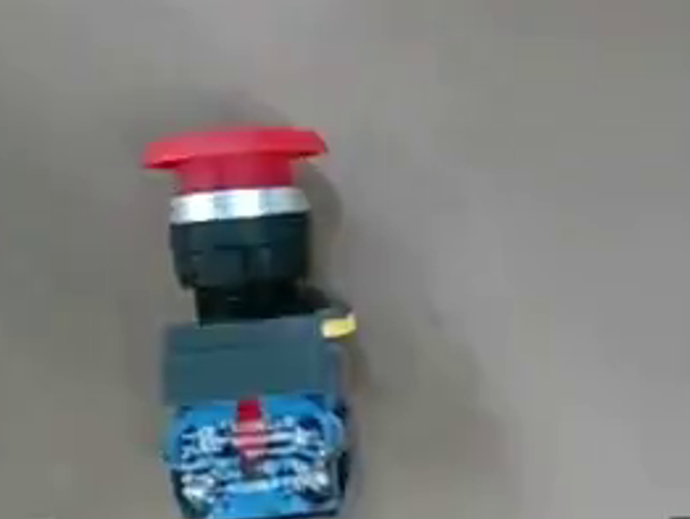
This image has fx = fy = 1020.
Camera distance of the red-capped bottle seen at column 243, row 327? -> 20.2 cm
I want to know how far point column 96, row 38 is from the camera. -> 23.1 cm
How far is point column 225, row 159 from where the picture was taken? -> 20.3 cm
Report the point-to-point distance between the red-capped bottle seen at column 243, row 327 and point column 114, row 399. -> 4.3 cm
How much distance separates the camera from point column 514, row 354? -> 22.5 cm
